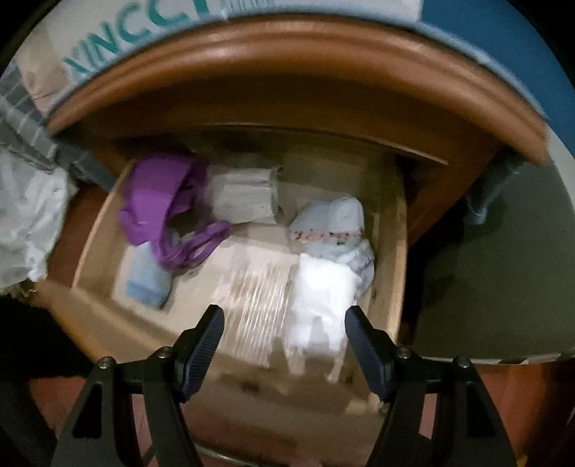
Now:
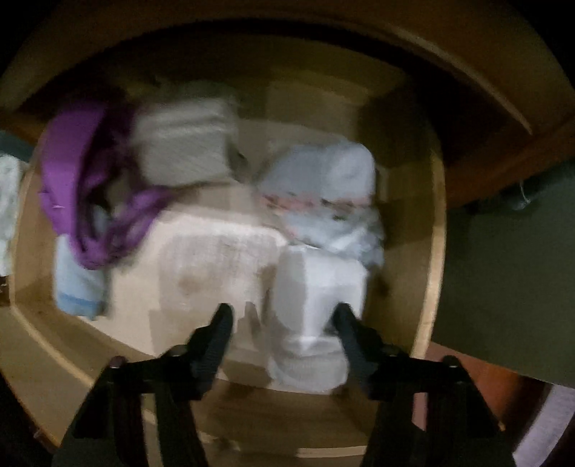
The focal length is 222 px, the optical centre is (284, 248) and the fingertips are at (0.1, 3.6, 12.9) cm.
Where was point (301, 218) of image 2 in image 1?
[316, 245]
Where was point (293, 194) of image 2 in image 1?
[311, 230]
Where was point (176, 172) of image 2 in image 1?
[236, 213]
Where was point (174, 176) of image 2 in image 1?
[235, 215]
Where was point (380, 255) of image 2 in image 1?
[371, 270]
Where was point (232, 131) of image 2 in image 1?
[274, 190]
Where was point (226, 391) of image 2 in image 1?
[253, 372]
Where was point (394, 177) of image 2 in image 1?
[382, 218]
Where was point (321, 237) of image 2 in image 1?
[329, 256]
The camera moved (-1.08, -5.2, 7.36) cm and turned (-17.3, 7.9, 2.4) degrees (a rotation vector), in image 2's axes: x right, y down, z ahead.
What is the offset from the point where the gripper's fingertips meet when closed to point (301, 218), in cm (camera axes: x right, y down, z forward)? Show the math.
In image 1: (316, 245)
Lens distortion: small
Without the rotation = (316, 245) rotated by (17.3, -7.9, -2.4) degrees = (284, 175)
Shift in y = 175 − 218 = -43 px
Pixels from centre = 175 − 248 = -73 px
Depth = (focal length × move down − pixels from centre × move ahead) / shift = (222 × (-5.2) − (-73) × 7.36) / (-43) = (-1154.4 − (-537.28)) / (-43) = -617.12 / (-43) = 14.4 cm
Right of the camera = (x − centre x) × depth / focal length = (301 − 284) × 14.4 / 222 = 1.1 cm
Down from the camera = (y − centre y) × depth / focal length = (218 − 248) × 14.4 / 222 = -1.9 cm
Offset = (right, down, depth) − fingertips = (1.1, -1.9, 14.4) − (0.1, 3.6, 12.9) = (1.0, -5.5, 1.5) cm
Between the fingers? no
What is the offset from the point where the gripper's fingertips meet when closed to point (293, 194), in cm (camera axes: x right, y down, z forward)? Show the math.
In image 1: (311, 230)
Lens distortion: small
Without the rotation = (311, 230) rotated by (17.3, -7.9, -2.4) degrees = (279, 158)
Shift in y = 158 − 194 = -36 px
Pixels from centre = 158 − 248 = -90 px
Depth = (focal length × move down − pixels from centre × move ahead) / shift = (222 × (-5.2) − (-90) × 7.36) / (-36) = (-1154.4 − (-662.4)) / (-36) = -492 / (-36) = 13.7 cm
Right of the camera = (x − centre x) × depth / focal length = (293 − 284) × 13.7 / 222 = 0.6 cm
Down from the camera = (y − centre y) × depth / focal length = (194 − 248) × 13.7 / 222 = -3.3 cm
Offset = (right, down, depth) − fingertips = (0.6, -3.3, 13.7) − (0.1, 3.6, 12.9) = (0.5, -6.9, 0.8) cm
Between the fingers? no
